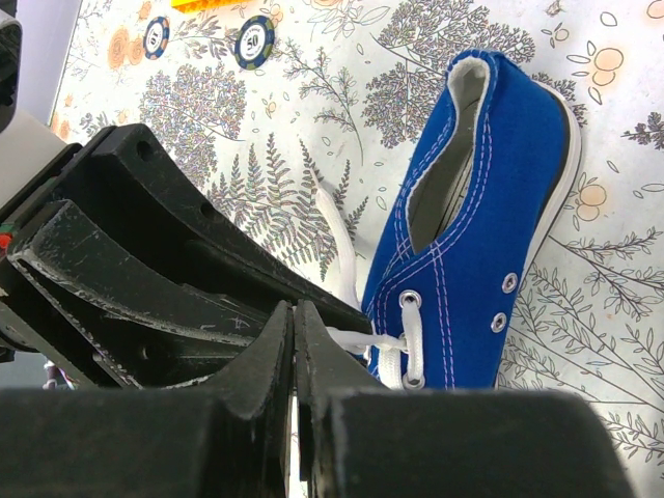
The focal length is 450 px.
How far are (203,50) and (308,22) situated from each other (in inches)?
4.46

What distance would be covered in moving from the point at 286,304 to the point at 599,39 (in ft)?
0.613

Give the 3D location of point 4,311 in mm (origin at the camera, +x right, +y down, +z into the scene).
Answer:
(-102, 20, 131)

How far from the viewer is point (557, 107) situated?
18.7 centimetres

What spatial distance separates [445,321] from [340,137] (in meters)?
0.150

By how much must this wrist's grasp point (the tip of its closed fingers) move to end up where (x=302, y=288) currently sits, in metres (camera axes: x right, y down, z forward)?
(0.001, -0.005, 0.024)

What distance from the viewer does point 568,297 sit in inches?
8.33

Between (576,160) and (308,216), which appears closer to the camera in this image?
(576,160)

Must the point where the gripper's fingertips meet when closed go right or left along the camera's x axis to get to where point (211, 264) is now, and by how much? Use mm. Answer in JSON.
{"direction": "left", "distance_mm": 33}

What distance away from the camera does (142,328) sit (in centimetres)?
15.6

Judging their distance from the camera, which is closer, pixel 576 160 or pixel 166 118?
pixel 576 160

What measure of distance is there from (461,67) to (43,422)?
0.164 metres

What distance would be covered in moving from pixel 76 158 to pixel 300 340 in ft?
0.338

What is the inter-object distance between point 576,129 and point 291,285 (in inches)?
5.63

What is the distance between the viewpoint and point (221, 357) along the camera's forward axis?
161 mm

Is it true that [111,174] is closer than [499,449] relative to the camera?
No

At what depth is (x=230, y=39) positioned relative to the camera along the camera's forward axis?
13.93 inches

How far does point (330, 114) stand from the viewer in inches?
11.55

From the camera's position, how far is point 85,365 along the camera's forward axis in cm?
15.2

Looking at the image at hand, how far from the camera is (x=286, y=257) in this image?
1.016 feet

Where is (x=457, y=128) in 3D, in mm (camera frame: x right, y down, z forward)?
(48, -47, 179)

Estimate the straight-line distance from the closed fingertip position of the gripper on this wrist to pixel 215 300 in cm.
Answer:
2.9

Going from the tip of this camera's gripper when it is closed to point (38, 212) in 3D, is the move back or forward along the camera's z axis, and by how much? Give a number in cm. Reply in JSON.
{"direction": "back", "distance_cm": 2.1}

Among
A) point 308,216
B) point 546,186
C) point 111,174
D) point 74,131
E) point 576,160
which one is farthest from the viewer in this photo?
point 74,131

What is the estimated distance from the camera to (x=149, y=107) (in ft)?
1.369

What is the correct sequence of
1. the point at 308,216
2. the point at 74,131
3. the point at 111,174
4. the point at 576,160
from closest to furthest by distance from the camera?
1. the point at 111,174
2. the point at 576,160
3. the point at 308,216
4. the point at 74,131

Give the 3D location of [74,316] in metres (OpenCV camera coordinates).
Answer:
(-0.078, 0.021, 0.130)
